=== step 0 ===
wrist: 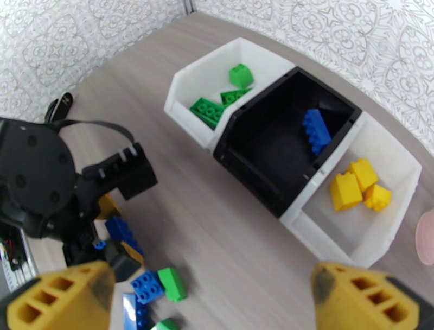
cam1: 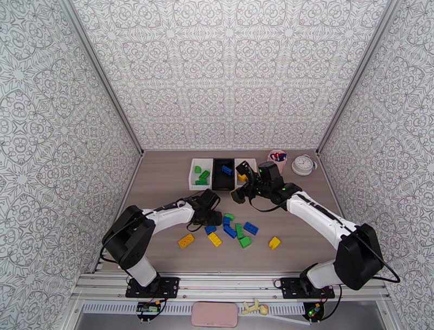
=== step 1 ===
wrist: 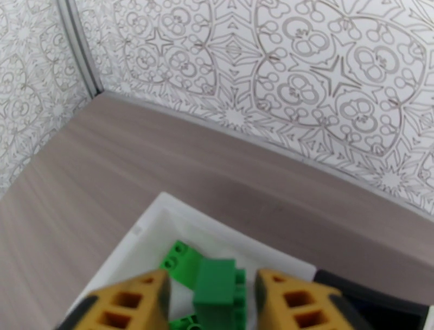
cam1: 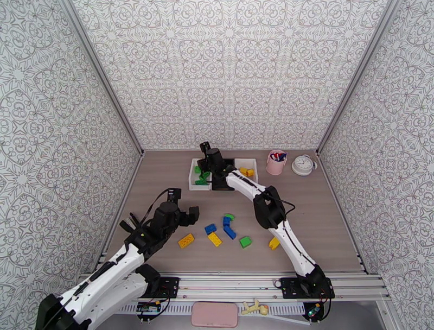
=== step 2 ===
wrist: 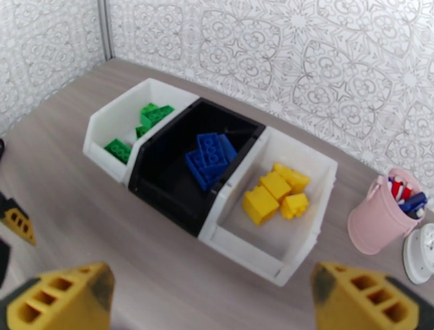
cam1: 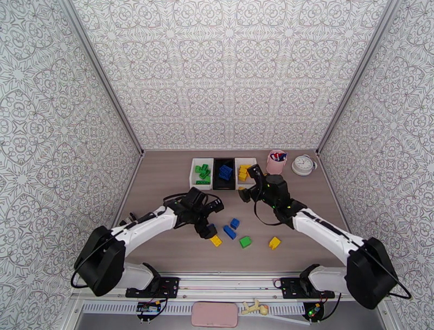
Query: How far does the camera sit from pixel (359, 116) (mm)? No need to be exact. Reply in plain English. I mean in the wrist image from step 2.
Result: Pixel (359, 116) lies at roughly 385 millimetres from the camera.
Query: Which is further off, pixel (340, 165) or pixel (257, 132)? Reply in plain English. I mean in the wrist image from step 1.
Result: Measured from the camera, the farther of pixel (340, 165) and pixel (257, 132) is pixel (257, 132).
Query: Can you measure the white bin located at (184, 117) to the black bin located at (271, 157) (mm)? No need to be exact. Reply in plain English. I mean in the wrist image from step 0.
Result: As the crow flies, the white bin located at (184, 117) to the black bin located at (271, 157) is 140 millimetres.
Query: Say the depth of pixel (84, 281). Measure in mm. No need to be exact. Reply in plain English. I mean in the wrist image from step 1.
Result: Looking through the camera, pixel (84, 281) is about 190 millimetres away.
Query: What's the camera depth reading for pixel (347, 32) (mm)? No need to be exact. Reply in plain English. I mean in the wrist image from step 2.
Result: The z-distance from the camera to pixel (347, 32) is 291 millimetres.
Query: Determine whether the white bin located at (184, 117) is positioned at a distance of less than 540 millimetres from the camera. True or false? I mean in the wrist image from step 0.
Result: True
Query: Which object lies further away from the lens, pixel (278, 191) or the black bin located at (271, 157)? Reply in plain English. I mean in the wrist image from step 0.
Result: Of pixel (278, 191) and the black bin located at (271, 157), the one with the larger depth is the black bin located at (271, 157).
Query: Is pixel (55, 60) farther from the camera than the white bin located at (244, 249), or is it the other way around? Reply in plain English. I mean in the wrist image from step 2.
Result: Between pixel (55, 60) and the white bin located at (244, 249), the one lying at greater depth is pixel (55, 60).
